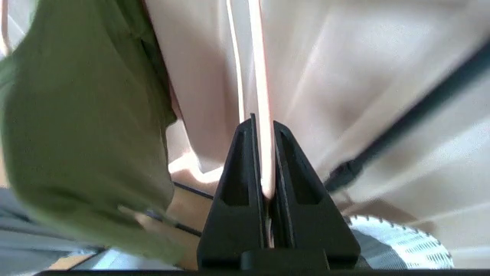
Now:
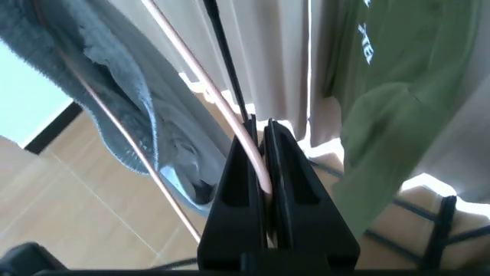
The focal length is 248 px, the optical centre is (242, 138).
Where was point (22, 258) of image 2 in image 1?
out of view
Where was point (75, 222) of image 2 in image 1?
out of view
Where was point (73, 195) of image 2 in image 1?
out of view
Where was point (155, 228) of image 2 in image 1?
out of view
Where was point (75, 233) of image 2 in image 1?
out of view
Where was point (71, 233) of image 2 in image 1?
out of view
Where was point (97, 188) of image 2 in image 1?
out of view
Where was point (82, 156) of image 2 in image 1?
out of view
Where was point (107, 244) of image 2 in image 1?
out of view
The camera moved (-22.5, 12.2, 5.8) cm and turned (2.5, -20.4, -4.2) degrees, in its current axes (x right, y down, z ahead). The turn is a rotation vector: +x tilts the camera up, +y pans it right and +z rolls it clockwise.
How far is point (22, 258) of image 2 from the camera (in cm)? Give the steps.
In image 1: out of view, so can't triangulate
Depth by eye: about 38.4 cm
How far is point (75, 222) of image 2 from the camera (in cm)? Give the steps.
In image 1: out of view, so can't triangulate
Depth by eye: about 125.4 cm
